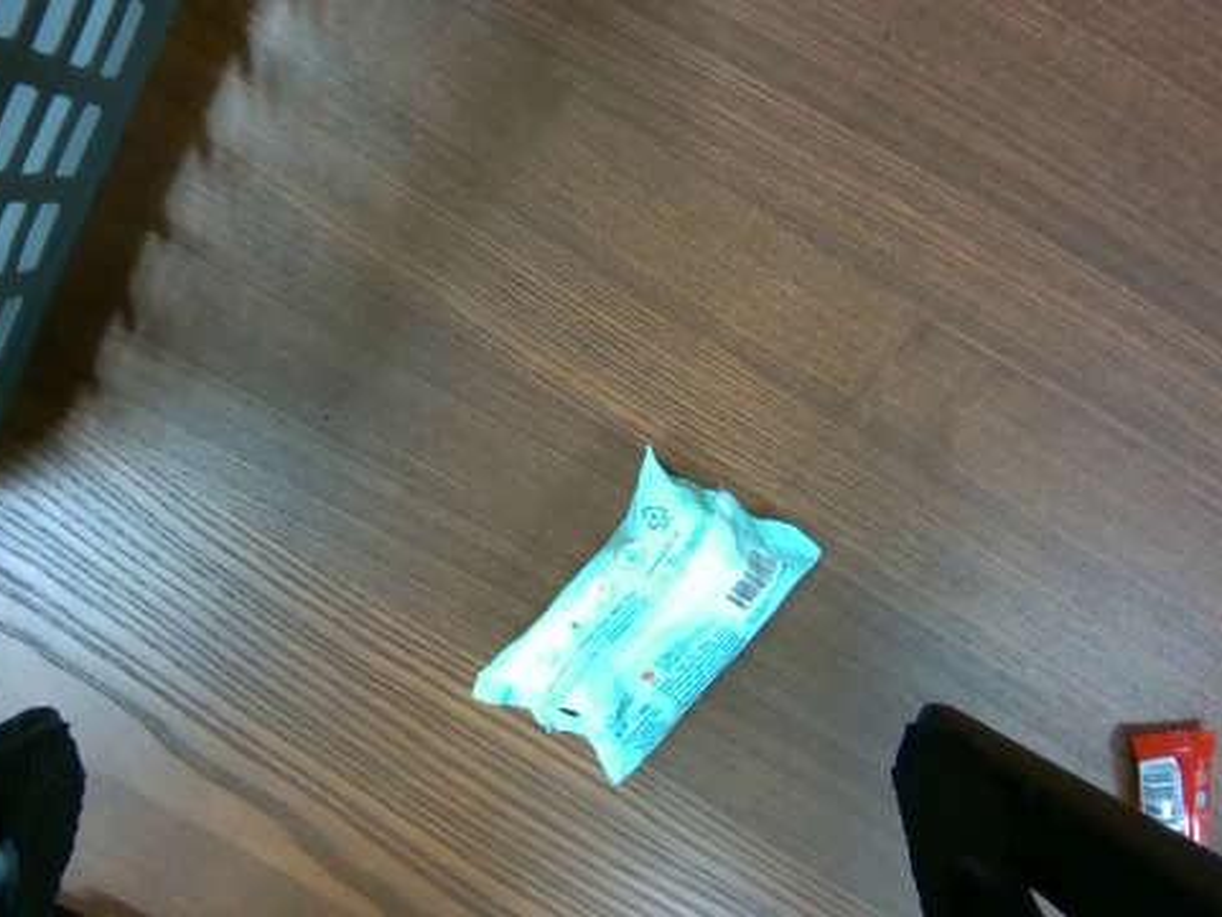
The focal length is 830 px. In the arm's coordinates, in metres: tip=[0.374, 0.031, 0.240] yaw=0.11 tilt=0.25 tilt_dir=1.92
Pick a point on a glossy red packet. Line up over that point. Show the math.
Glossy red packet: pixel (1179, 750)
Where the gripper would land: (528, 416)
Offset right in the image ≈ 0.283 m
Offset up in the image ≈ -0.139 m
Image right, in the arm's axes = (cos(yaw), sin(yaw)) = (cos(0.11), sin(0.11)) = (0.994, 0.110)
Image up, in the arm's axes = (-sin(yaw), cos(yaw)) = (-0.110, 0.994)
Move = offset right × image right + offset up × image up = 0.283 × (0.994, 0.110) + (-0.139) × (-0.110, 0.994) = (0.297, -0.107) m
Target = tip + move = (0.374, 0.031) + (0.297, -0.107) = (0.671, -0.076) m
Distance to move = √(0.297² + (-0.107)²) = 0.316 m
Lined up before the move (within 0.02 m)? 0.316 ≥ 0.02, so no
